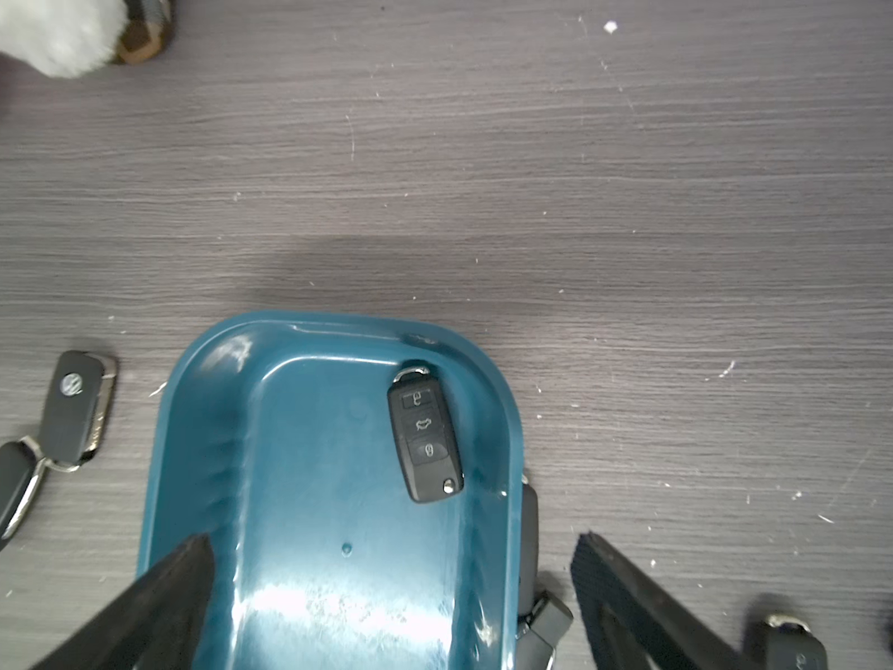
Give the straight-line distance between the black car key located at (429, 459) and the tool tip.
=> 10.8cm.
